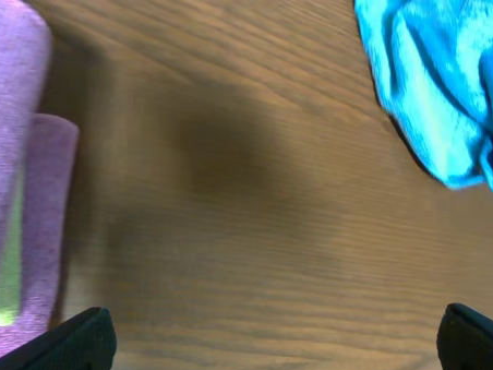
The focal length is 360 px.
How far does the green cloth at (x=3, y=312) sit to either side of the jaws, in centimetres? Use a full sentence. The left/right gap between the gripper fingers and the green cloth at (x=3, y=312) measures 10.4 centimetres left.
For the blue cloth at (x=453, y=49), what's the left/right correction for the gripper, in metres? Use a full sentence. Lining my fingers up with the blue cloth at (x=453, y=49) takes a sideways move of 0.165 metres right.
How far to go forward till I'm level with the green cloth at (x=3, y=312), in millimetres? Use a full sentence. For the fingertips to be even with the green cloth at (x=3, y=312), the arm must advance 33 millimetres.
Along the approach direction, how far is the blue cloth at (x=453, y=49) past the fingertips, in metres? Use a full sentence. Measured along the approach axis, the fingertips are short of the blue cloth at (x=453, y=49) by 0.273 metres.
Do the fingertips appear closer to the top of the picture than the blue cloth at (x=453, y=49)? No.
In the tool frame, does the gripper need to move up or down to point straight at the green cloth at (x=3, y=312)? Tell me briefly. The gripper should go down.
